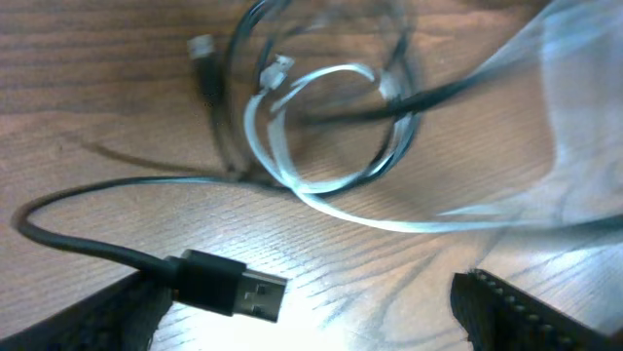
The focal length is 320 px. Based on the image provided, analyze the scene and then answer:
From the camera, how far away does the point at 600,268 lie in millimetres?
352

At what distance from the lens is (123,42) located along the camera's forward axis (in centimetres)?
20.6

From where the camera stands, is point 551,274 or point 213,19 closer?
point 213,19

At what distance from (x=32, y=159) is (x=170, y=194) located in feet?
0.264

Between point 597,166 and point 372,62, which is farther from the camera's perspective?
point 597,166

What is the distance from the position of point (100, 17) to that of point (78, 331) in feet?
0.698

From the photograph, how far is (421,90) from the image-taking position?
0.921 ft

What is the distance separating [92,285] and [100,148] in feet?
0.284

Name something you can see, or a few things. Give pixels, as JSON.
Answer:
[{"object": "USB plug", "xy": [232, 286]}]

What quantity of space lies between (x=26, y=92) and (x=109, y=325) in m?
0.190

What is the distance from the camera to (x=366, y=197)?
26.1 centimetres

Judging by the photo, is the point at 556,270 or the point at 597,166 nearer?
the point at 556,270

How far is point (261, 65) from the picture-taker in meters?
0.235

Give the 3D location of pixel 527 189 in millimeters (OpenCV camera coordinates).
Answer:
(217, 14, 319)

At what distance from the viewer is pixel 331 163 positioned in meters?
0.252

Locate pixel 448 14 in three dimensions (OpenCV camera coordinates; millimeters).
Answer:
(126, -151, 292)

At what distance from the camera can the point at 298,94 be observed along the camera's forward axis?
24.4cm

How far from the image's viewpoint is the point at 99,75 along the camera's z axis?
20.2 centimetres
